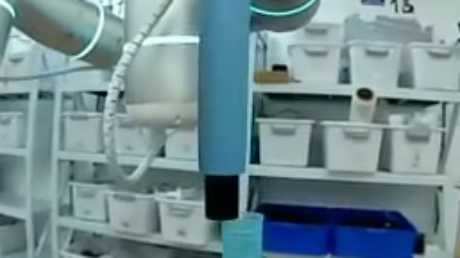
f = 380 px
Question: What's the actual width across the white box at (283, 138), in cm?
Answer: 24.3 cm

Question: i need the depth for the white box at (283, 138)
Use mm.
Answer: 1886 mm

